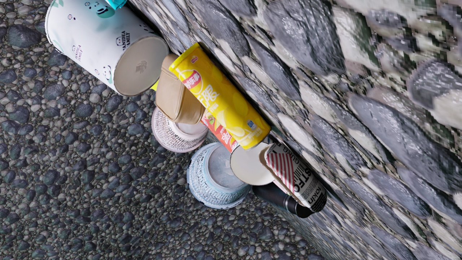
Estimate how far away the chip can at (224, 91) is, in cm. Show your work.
Edge pixels: (181, 54), (259, 143)
True size parallel to the image plane ≈ 22.1 cm
Apparent size = sqrt((259 - 181)^2 + (143 - 54)^2) = 118 px
Focal length ≈ 330 px
Distance = focal length * true size / apparent size = 330 * 22.1 / 118 = 61.8 cm
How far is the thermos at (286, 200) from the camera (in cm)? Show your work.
Edge pixels: (253, 186), (308, 216)
True size parallel to the image plane ≈ 18.9 cm
Apparent size = sqrt((308 - 253)^2 + (216 - 186)^2) = 63 px
Distance = focal length * true size / apparent size = 330 * 18.9 / 63 = 99.0 cm
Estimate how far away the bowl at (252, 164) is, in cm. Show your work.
Edge pixels: (266, 137), (266, 184)
True size parallel to the image plane ≈ 10.5 cm
Apparent size = 184 - 137 = 47 px
Distance = focal length * true size / apparent size = 330 * 10.5 / 47 = 73.7 cm
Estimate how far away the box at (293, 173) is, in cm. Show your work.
Edge pixels: (265, 150), (323, 207)
True size parallel to the image plane ≈ 16.7 cm
Apparent size = sqrt((323 - 265)^2 + (207 - 150)^2) = 81 px
Distance = focal length * true size / apparent size = 330 * 16.7 / 81 = 68.0 cm
